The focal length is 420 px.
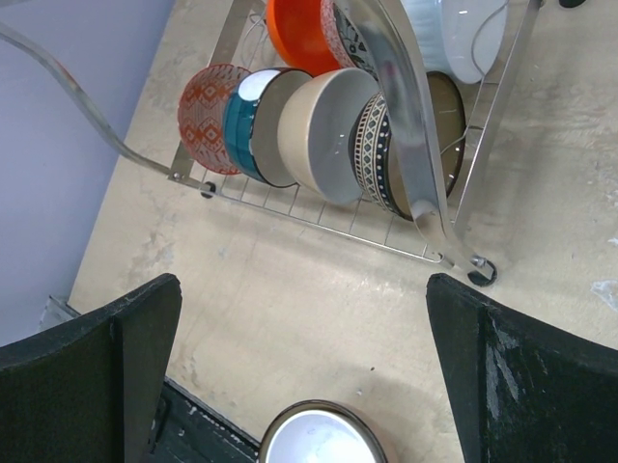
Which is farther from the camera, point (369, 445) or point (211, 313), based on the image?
point (211, 313)

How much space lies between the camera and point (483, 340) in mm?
103

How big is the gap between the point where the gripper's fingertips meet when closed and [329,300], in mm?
295

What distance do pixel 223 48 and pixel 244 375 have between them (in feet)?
1.340

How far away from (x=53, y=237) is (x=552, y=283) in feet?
2.518

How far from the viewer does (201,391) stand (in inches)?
20.06

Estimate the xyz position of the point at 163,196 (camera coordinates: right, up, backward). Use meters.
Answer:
(-0.226, 0.055, -0.650)

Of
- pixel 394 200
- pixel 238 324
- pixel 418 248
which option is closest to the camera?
pixel 394 200

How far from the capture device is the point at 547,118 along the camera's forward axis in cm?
36.2

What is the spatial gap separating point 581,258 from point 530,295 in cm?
4.7

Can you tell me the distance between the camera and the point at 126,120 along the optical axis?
2.621 feet

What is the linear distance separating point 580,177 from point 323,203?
245 millimetres

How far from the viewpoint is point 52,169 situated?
71.7 centimetres

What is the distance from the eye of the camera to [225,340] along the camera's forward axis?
50.6 cm

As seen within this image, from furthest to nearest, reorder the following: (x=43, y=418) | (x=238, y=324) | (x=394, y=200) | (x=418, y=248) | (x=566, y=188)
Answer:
(x=238, y=324)
(x=418, y=248)
(x=566, y=188)
(x=394, y=200)
(x=43, y=418)

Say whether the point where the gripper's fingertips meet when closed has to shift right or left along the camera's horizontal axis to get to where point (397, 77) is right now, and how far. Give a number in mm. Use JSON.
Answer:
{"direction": "right", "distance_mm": 39}

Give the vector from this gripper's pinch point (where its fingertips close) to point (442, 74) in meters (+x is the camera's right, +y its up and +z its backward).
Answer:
(0.102, 0.135, -0.165)

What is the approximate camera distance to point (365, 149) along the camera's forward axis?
29.6 centimetres

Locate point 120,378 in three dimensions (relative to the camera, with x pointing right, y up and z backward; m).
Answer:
(-0.046, -0.035, -0.100)

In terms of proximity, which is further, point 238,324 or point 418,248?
point 238,324

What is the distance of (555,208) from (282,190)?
0.962ft

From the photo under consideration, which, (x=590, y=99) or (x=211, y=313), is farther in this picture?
(x=211, y=313)

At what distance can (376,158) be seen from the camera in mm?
288

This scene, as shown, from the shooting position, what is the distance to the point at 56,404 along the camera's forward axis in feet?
0.246

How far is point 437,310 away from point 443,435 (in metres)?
0.263

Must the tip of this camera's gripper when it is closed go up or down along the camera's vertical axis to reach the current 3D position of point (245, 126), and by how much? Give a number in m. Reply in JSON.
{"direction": "up", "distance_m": 0.109}

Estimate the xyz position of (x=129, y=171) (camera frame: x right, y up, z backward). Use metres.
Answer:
(-0.309, 0.104, -0.722)
